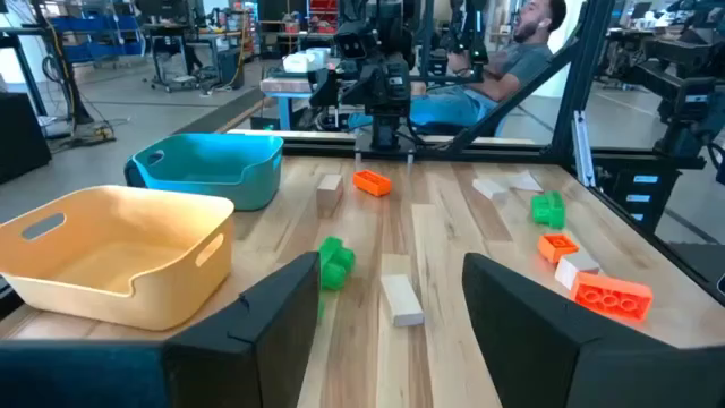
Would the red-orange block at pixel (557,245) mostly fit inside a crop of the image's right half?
yes
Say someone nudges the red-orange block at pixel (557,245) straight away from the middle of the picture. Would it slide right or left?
right
